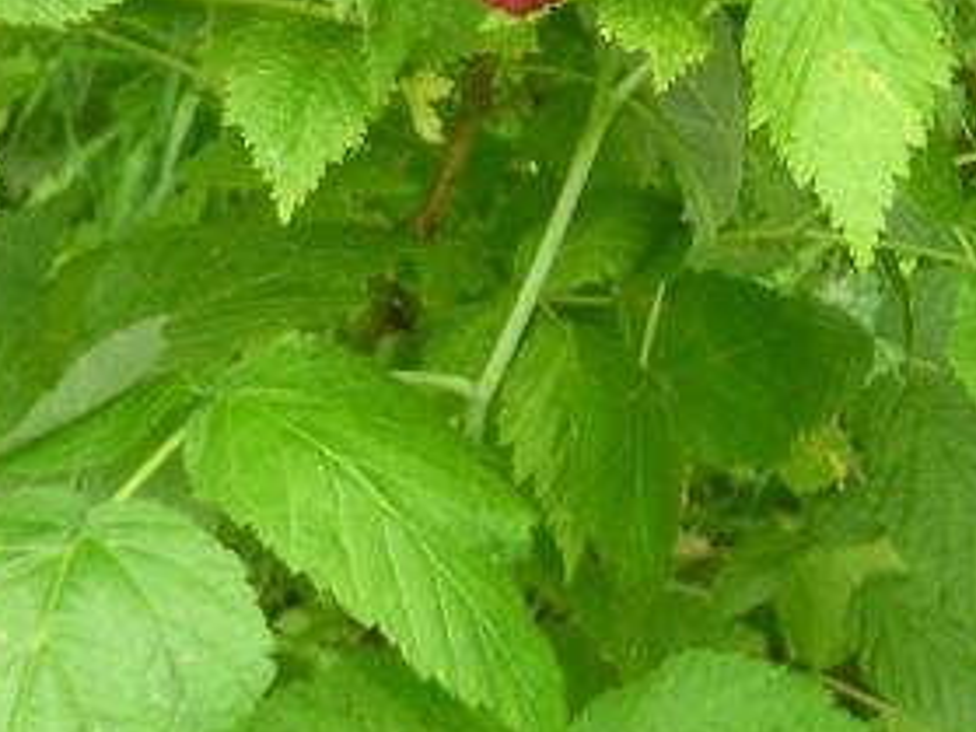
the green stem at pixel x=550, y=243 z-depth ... 54 centimeters
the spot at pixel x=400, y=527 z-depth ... 48 centimeters
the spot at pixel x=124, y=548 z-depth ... 50 centimeters
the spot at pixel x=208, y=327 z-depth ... 55 centimeters
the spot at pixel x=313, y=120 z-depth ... 51 centimeters
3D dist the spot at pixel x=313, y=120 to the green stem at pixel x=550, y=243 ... 5 centimeters
